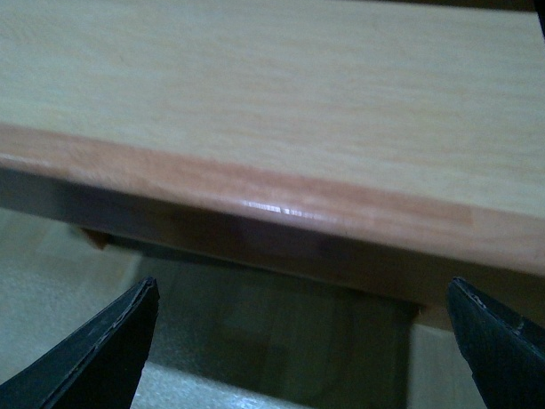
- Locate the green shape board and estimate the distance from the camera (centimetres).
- Can't see any green shape board
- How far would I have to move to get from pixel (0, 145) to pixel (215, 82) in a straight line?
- Roughly 10.5 cm
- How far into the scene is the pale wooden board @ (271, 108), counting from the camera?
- Roughly 18.3 cm
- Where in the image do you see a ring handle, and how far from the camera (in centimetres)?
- Ring handle not visible
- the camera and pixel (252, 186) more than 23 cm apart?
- No
